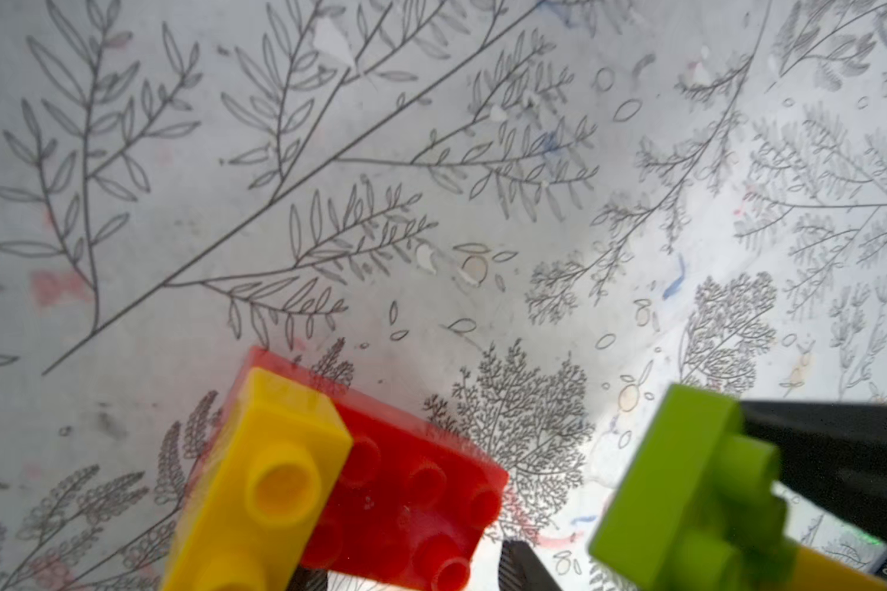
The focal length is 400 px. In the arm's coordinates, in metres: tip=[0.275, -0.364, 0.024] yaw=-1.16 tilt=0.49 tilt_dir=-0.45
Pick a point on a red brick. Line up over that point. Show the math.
Red brick: at (411, 505)
Spot straight below the gripper: (408, 560)
Offset right in the picture ≈ -0.004 m
Offset up in the picture ≈ 0.019 m
Picture right, in the arm's axes = (cos(yaw), sin(yaw)) = (cos(-1.16), sin(-1.16)) = (0.399, -0.917)
Picture up, in the arm's axes = (-sin(yaw), cos(yaw)) = (0.917, 0.399)
Move = offset right * picture right + offset up * picture up = -0.004 * (0.399, -0.917) + 0.019 * (0.917, 0.399) = (0.016, 0.011) m
Target = tip + move = (0.275, -0.364) + (0.016, 0.011) = (0.291, -0.353) m
Distance to move = sqrt(0.016^2 + 0.011^2) = 0.019 m
Lined up before moving (within 0.02 m)? 0.019 < 0.02, so yes
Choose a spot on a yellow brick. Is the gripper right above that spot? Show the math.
Yellow brick: at (257, 518)
Spot straight below the gripper: (408, 560)
Offset right in the picture ≈ -0.032 m
Offset up in the picture ≈ 0.034 m
Picture right, in the arm's axes = (cos(yaw), sin(yaw)) = (cos(-1.16), sin(-1.16)) = (0.399, -0.917)
Picture up, in the arm's axes = (-sin(yaw), cos(yaw)) = (0.917, 0.399)
Move = offset right * picture right + offset up * picture up = -0.032 * (0.399, -0.917) + 0.034 * (0.917, 0.399) = (0.018, 0.043) m
Target = tip + move = (0.275, -0.364) + (0.018, 0.043) = (0.293, -0.321) m
Distance to move = sqrt(0.018^2 + 0.043^2) = 0.047 m
Lined up (within 0.02 m)? 0.047 >= 0.02, so no
